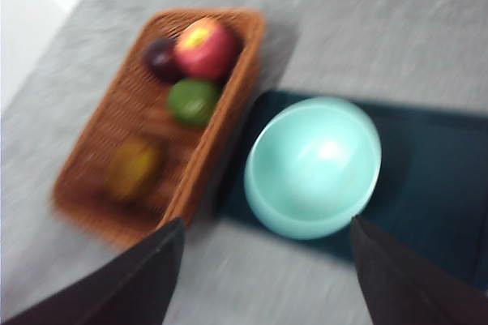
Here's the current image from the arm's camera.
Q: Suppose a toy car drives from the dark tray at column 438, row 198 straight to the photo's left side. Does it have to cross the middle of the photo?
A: yes
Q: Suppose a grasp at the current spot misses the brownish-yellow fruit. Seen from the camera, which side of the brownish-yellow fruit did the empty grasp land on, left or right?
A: right
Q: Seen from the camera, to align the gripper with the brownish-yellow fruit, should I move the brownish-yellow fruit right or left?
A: right
